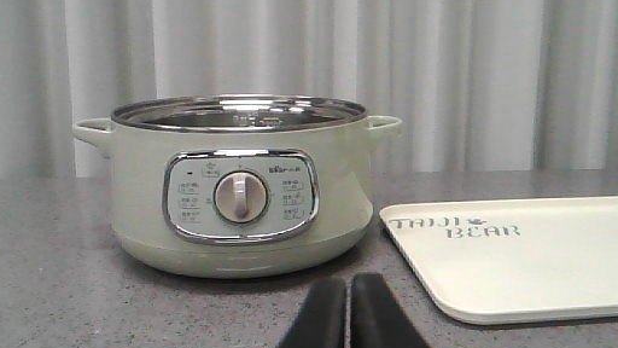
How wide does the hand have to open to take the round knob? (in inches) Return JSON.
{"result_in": 1.5}

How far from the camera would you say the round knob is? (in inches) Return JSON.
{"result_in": 17.4}

